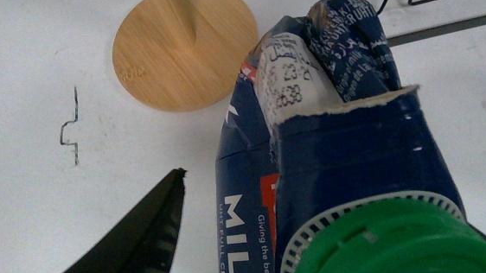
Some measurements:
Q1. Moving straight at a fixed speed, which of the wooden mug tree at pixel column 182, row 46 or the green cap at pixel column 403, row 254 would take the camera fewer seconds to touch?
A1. the green cap

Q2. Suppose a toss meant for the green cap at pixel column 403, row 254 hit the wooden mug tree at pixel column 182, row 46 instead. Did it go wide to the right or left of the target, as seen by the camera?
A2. left

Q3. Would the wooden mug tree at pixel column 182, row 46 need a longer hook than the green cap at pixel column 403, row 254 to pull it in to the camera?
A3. yes

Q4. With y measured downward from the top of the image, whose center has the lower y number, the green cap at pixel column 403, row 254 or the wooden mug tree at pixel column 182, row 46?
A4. the wooden mug tree

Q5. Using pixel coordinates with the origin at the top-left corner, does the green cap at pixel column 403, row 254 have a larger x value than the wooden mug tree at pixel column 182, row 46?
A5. yes

